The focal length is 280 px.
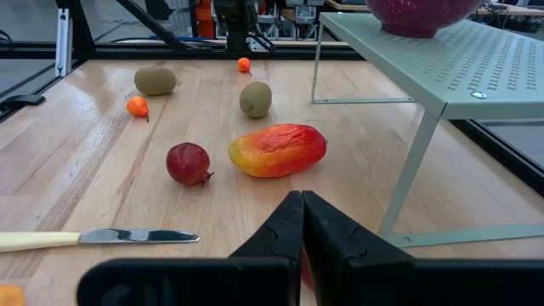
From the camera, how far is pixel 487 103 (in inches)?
7.07

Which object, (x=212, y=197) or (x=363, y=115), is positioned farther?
(x=363, y=115)

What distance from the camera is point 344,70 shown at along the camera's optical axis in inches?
26.25

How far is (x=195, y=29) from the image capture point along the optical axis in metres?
2.664

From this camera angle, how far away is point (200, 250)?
258 mm

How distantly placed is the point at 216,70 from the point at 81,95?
0.276 metres

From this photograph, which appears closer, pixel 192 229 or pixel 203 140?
pixel 192 229

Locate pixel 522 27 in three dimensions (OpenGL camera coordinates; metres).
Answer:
(2.467, 1.251, -2.695)

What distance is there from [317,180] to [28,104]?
0.507 metres

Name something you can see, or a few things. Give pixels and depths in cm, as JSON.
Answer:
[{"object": "knife", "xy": [93, 240], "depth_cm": 25.4}, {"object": "perforated shelf", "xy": [476, 59], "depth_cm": 26.2}]

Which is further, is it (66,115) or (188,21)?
(188,21)

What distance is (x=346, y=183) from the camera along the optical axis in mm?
340

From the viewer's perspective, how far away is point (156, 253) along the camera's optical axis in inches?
9.93

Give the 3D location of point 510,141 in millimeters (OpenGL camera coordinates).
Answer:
(348, 18, -398)

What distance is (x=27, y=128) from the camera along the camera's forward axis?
0.409 metres

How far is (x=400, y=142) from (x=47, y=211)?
18.14 inches

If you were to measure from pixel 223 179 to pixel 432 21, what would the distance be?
288mm

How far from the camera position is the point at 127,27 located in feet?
10.416
